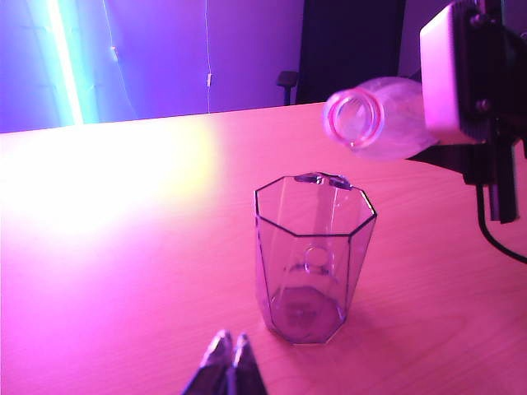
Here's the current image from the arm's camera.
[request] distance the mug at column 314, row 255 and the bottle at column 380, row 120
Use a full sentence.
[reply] Between the mug at column 314, row 255 and the bottle at column 380, row 120, the distance is 8.8 cm.
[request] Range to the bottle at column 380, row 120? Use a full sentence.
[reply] The distance between the lens and the bottle at column 380, row 120 is 21.8 cm.
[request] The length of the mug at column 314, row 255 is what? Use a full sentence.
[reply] The length of the mug at column 314, row 255 is about 12.6 cm.
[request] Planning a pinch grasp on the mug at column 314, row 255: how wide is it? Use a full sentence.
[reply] A grasp on the mug at column 314, row 255 requires a jaw opening of about 7.1 cm.
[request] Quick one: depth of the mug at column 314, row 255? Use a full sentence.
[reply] Relative to the camera, the mug at column 314, row 255 sits at a depth of 22.2 cm.
